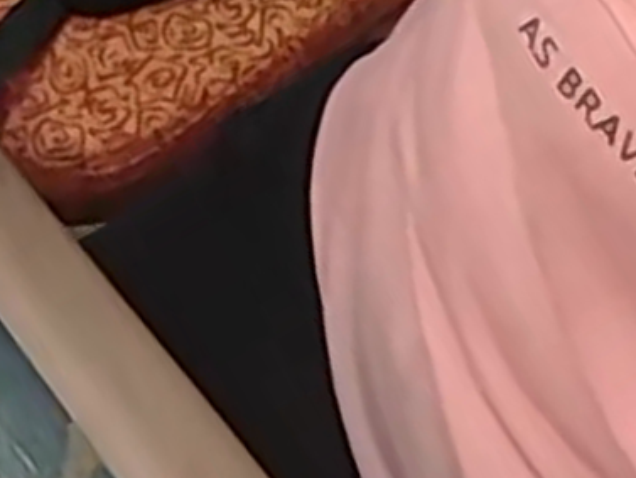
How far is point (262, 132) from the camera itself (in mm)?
713

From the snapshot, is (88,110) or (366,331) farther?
(88,110)

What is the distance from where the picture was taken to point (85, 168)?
65.2 cm

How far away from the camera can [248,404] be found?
1.792 ft

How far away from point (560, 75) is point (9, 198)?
16.9 cm

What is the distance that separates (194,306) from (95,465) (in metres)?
0.236

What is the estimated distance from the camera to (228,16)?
691mm

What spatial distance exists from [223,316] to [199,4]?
0.216 meters

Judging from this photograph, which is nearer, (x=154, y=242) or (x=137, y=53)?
(x=154, y=242)

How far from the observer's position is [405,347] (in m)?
0.382

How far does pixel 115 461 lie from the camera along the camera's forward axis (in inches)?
12.11

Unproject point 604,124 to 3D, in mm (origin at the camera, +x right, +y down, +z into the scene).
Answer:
(50, -20, 221)

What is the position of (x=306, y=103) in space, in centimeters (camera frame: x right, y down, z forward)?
(-0.7, -7.6, 71.4)

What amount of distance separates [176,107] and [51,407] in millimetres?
367

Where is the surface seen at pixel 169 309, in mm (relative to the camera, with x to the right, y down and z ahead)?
(-64, 31, 545)

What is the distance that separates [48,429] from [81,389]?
1.4 centimetres

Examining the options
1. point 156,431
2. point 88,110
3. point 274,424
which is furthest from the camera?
point 88,110

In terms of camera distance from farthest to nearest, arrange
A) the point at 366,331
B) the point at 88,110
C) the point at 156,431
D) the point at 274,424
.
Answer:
the point at 88,110 → the point at 274,424 → the point at 366,331 → the point at 156,431

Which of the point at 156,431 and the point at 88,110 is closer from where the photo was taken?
the point at 156,431

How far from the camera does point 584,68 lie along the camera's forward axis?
220 mm

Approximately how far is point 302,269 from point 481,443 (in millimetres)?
222

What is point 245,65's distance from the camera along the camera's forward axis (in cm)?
68.4

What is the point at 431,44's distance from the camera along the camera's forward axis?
1.180ft
